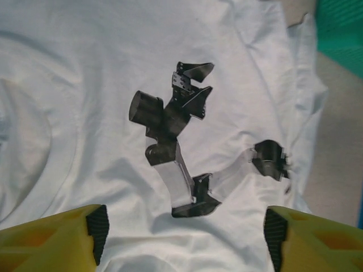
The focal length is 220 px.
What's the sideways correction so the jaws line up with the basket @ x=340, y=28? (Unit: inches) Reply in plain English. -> The lateral shift required before the jaws line up with the basket @ x=340, y=28 is 10.1 in to the right.
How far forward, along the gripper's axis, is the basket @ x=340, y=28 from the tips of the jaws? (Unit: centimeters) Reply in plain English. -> The forward offset of the basket @ x=340, y=28 from the gripper's fingertips along the gripper's axis is 34.3 cm.
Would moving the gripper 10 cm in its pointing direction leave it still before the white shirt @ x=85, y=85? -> Yes
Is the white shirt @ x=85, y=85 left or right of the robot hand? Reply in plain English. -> The lateral correction needed for the white shirt @ x=85, y=85 is to the left.
